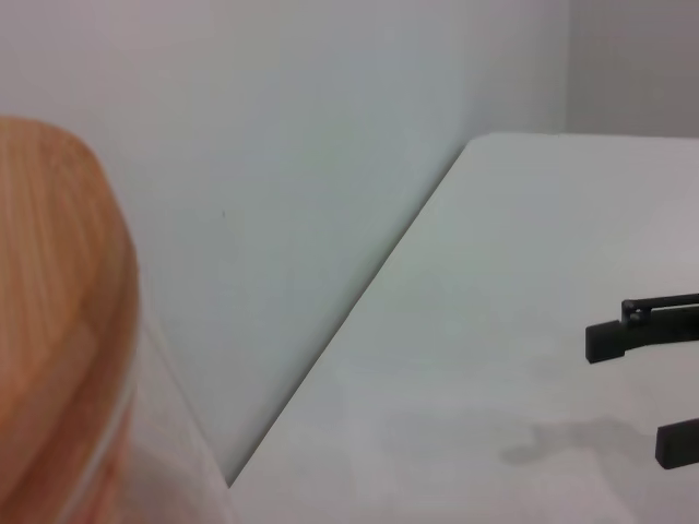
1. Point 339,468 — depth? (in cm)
39.8
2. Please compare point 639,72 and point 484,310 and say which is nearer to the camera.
point 484,310
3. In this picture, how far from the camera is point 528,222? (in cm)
57.8
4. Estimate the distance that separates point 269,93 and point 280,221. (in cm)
8.1
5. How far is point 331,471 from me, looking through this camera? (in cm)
39.8
